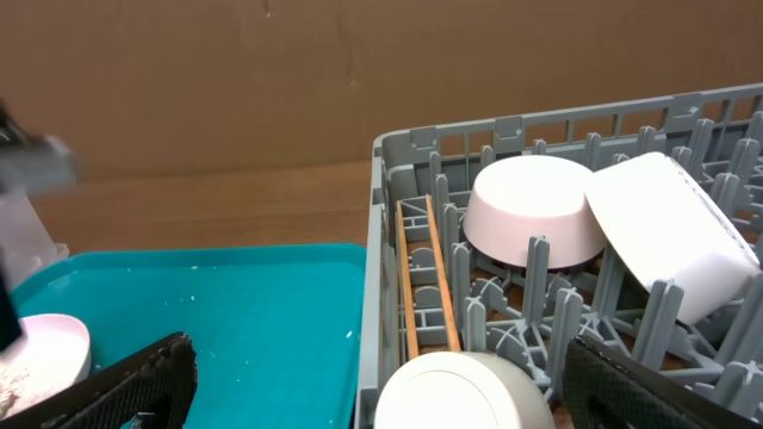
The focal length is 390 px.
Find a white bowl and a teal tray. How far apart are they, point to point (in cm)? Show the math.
White bowl: at (674, 237), depth ≈ 21.7 cm
Teal tray: at (264, 303), depth ≈ 36.9 cm
Difference in the image plane ≈ 28.6 cm
Depth difference = 36.9 - 21.7 = 15.2 cm
Distance = √(difference in the image plane² + depth difference²) = √(28.6² + 15.2²) = 32.4 cm
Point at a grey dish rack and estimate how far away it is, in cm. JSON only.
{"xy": [700, 125], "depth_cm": 38.2}
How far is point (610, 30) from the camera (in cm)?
49.1
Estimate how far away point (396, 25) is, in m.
0.522
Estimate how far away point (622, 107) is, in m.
0.405
